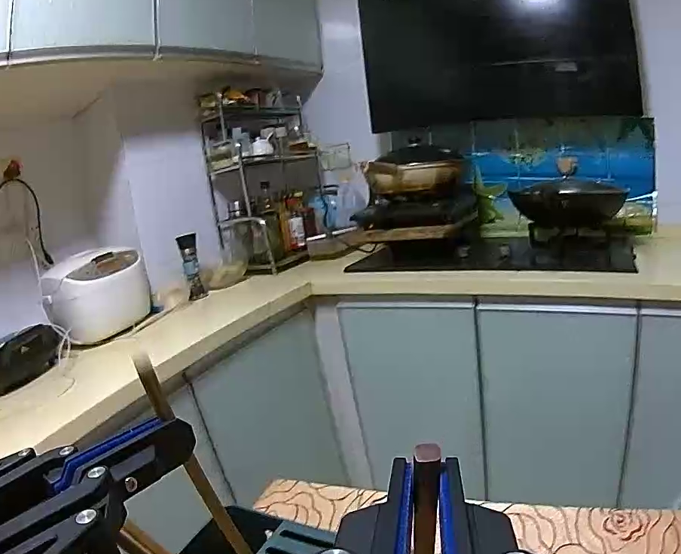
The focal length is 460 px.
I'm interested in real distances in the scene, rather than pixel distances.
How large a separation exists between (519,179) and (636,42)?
0.599 meters

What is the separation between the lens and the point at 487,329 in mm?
1005

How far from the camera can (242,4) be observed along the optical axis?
127.3cm

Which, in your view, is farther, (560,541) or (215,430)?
(215,430)

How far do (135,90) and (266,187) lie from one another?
1.783ft

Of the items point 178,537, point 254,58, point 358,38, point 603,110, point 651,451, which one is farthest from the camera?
point 358,38

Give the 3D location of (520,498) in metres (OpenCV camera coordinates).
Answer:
(0.473, 0.589, 1.072)

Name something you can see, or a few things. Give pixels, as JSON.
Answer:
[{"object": "dark brown chopstick", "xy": [425, 546]}]

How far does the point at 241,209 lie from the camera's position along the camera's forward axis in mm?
1458

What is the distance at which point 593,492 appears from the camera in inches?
37.57

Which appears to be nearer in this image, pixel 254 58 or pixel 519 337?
pixel 519 337

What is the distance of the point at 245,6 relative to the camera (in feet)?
4.201

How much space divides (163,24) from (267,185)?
0.644 m

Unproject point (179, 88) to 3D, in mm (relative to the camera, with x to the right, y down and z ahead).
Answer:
(-514, -596, 1306)

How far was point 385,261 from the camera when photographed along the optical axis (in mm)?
1272

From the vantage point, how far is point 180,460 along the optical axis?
0.557ft

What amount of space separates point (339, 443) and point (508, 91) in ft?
3.843

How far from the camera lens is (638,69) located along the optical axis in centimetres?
102.6
